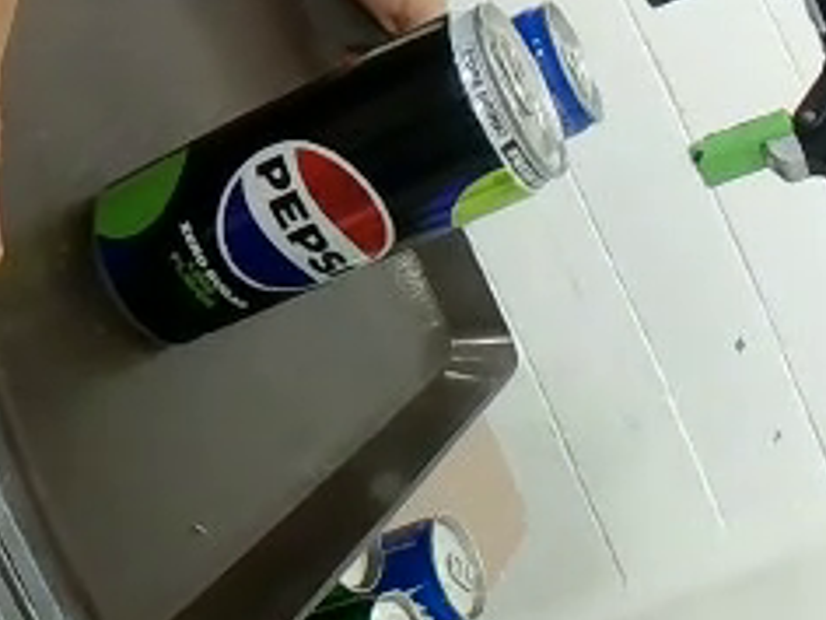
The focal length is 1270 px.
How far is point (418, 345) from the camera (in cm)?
61.9
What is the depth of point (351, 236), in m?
0.370
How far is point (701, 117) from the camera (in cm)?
170.4
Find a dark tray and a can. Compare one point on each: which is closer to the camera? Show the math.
Dark tray: at (201, 485), depth ≈ 42.1 cm
Can: at (351, 169), depth ≈ 35.7 cm
Depths: 35.7 < 42.1
Answer: can
